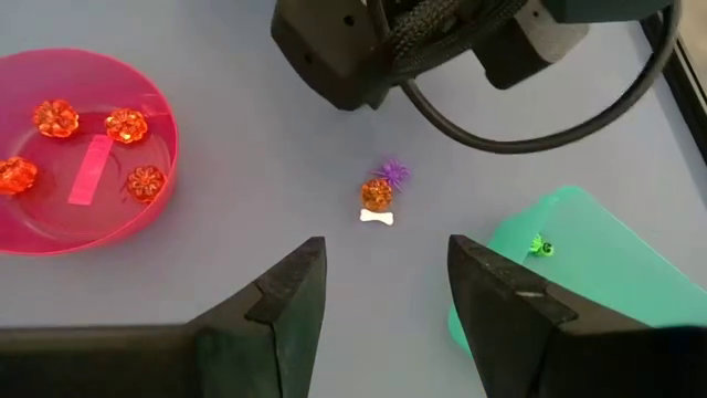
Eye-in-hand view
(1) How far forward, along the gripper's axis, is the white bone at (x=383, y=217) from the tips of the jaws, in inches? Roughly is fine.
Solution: 6 in.
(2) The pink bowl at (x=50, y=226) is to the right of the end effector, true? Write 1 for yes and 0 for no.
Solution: 0
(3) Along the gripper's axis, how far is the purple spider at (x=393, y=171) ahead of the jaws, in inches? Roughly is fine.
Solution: 7 in.
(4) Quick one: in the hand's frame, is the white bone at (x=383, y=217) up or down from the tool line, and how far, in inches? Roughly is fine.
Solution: Down 2 in.
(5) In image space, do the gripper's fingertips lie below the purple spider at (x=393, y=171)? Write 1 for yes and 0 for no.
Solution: 1.
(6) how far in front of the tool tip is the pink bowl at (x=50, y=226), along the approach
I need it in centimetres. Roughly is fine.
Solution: 10 cm.
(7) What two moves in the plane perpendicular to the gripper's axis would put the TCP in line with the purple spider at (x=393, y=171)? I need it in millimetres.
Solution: Right 22 mm, down 25 mm.
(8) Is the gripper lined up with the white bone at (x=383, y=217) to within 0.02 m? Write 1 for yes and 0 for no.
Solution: 0
